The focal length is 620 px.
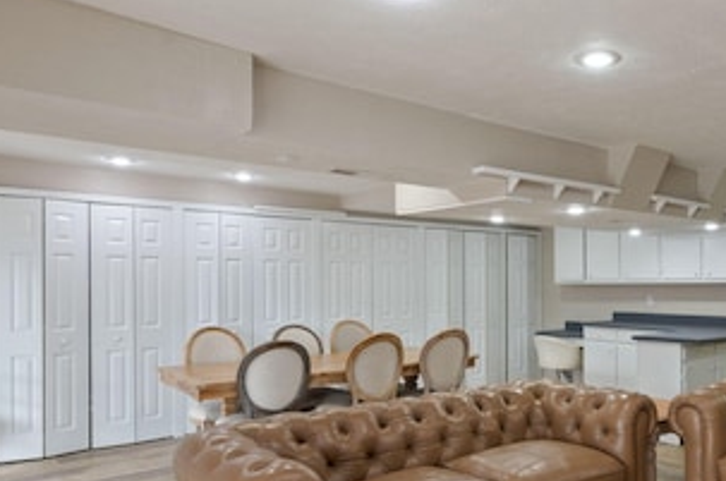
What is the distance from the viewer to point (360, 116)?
10.3 feet

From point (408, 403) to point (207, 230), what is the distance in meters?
3.43

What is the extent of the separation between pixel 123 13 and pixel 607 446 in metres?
2.82

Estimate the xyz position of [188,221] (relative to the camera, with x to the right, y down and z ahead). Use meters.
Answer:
(-1.41, -0.13, 6.03)

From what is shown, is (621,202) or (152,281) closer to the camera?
(621,202)

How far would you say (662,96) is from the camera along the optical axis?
9.45ft

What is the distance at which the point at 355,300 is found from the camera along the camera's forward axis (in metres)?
6.71

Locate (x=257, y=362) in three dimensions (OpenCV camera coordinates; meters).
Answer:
(-0.57, 0.74, 3.93)

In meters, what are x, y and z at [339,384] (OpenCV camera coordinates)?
(-0.13, 1.07, 4.70)

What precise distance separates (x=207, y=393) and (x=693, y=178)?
385 cm

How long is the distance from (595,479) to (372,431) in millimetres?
1093

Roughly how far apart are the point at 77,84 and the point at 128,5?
1.03 ft

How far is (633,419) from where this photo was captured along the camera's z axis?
9.75ft

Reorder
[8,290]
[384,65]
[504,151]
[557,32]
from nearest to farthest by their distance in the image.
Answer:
[557,32]
[384,65]
[504,151]
[8,290]

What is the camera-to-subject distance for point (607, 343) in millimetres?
5497

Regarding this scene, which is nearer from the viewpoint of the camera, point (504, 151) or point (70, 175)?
point (504, 151)

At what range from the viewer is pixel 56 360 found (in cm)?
548

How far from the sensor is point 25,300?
5.40m

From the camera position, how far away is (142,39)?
8.33 feet

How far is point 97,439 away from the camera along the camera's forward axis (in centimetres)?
556

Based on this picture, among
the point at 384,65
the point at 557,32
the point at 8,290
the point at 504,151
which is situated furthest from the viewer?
the point at 8,290

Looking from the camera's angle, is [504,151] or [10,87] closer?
[10,87]

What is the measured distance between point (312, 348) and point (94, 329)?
1.66m
